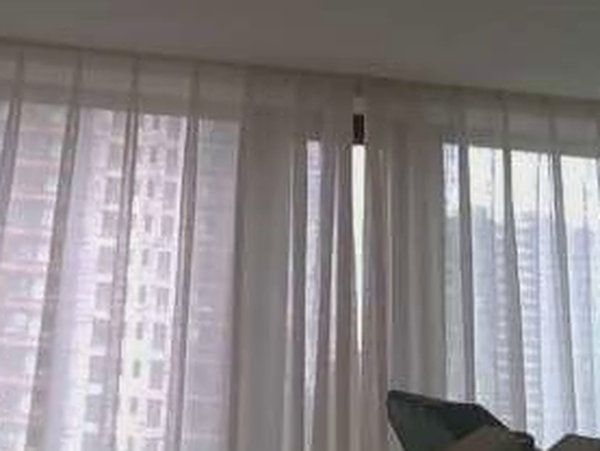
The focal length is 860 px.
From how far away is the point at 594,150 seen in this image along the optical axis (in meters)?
3.21

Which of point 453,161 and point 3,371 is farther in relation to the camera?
point 453,161

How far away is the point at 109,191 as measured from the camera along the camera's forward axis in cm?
269.2

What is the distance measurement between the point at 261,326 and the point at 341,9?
3.283 feet

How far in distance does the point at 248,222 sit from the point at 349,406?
66.0cm

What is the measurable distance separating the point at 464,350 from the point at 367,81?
3.164ft

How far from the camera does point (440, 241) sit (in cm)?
298.1

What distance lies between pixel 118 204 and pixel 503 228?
130.6 centimetres

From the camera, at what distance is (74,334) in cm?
255.3

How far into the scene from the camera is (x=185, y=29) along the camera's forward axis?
2.50 m

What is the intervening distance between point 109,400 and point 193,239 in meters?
0.57

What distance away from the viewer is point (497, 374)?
114.36 inches

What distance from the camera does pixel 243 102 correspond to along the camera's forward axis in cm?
289.2

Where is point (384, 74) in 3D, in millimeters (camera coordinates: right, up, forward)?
(264, 487, 2842)

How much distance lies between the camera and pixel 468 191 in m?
3.05

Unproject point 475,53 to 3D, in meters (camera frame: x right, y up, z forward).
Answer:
(0.506, 0.509, 2.634)

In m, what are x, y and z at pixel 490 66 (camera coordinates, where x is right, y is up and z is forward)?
(0.569, 0.487, 2.732)

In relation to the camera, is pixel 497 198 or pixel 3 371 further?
pixel 497 198

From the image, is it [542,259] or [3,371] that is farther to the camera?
[542,259]

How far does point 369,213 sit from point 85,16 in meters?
1.14

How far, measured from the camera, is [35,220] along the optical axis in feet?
8.55
